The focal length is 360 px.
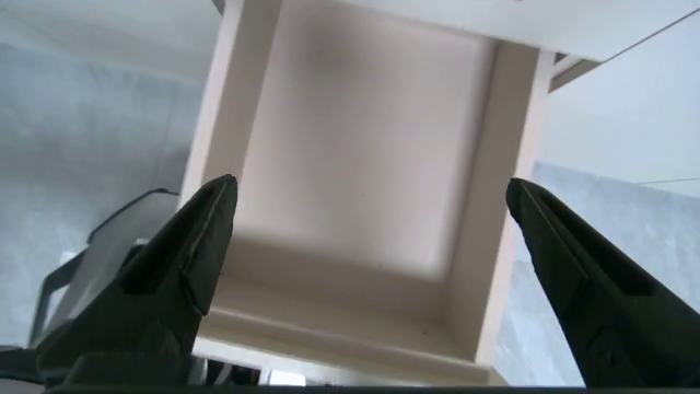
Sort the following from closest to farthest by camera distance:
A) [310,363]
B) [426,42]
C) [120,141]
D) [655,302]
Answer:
[655,302] < [310,363] < [426,42] < [120,141]

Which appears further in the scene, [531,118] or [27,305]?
[27,305]

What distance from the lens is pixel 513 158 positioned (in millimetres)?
380

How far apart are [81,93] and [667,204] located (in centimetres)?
144.2

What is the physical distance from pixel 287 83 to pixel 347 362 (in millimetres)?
362

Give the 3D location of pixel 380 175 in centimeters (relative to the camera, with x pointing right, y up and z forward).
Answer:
(4.3, 2.9, 49.4)

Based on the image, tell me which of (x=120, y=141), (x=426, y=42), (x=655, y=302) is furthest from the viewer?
(x=120, y=141)

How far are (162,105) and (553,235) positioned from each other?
930 millimetres

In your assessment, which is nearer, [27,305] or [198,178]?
[198,178]

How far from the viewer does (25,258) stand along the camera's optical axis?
3.133 feet

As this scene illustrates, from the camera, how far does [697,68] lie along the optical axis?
0.966 feet

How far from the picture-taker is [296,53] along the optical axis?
0.488 metres

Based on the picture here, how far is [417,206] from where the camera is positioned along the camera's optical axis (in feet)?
1.616

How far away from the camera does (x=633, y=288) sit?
0.273 feet

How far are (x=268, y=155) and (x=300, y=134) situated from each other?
0.054 metres

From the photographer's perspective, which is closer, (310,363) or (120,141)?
(310,363)

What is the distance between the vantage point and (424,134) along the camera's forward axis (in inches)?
19.33

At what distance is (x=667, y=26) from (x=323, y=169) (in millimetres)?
368

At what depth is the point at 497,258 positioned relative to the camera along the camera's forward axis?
0.376 metres

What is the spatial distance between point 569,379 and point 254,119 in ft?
2.973

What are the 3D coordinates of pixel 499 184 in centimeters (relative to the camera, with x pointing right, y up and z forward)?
(17.1, 1.4, 40.5)

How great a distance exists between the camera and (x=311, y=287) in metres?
0.494

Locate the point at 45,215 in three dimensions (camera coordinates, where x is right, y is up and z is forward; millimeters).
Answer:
(-789, -49, 921)
